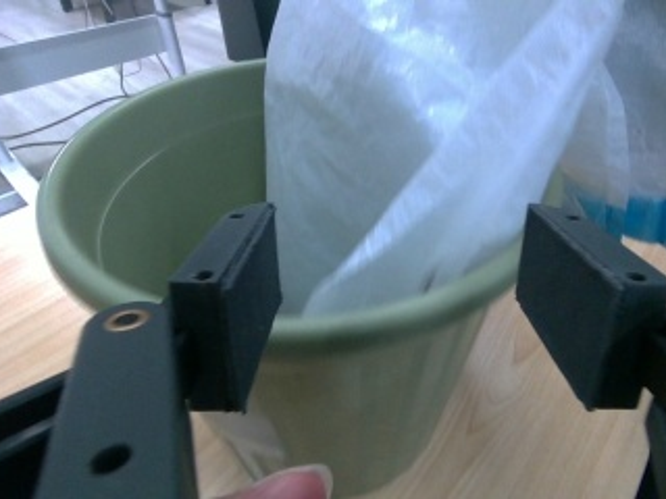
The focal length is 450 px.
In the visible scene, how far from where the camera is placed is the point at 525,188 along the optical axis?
15.4cm

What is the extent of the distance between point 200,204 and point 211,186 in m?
0.013

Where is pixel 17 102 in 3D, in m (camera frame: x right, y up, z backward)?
(-1.449, 0.680, -2.220)

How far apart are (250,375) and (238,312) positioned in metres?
0.015

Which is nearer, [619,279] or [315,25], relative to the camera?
[619,279]

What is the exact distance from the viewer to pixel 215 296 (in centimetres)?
7.7

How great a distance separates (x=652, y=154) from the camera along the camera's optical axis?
202 mm

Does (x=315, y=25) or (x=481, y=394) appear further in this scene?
(x=481, y=394)

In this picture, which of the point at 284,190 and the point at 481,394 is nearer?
the point at 284,190

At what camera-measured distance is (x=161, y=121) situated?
0.825 ft

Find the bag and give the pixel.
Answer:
(413, 156)

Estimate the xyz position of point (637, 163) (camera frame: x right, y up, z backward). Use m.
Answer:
(0.149, 0.042, -0.206)

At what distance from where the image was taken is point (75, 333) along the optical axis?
0.381 m

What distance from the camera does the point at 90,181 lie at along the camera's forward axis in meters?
0.210

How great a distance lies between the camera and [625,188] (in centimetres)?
20.5

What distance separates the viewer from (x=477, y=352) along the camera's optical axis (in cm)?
34.8

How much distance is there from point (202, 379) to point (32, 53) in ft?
6.545

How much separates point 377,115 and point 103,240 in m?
0.133
